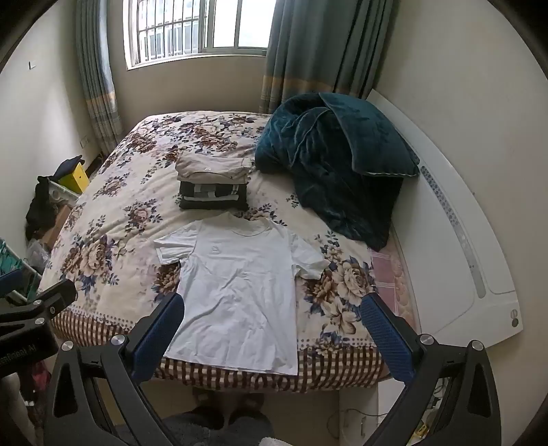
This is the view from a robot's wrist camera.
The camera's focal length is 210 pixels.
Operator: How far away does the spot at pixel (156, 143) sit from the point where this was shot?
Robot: Close to 128.0 cm.
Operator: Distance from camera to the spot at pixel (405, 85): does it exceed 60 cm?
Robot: Yes.
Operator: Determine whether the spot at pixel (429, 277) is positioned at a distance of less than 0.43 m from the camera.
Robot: No.
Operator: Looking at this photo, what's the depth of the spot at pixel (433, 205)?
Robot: About 81.1 cm.
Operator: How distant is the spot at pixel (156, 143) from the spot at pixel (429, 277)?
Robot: Looks like 187.9 cm.
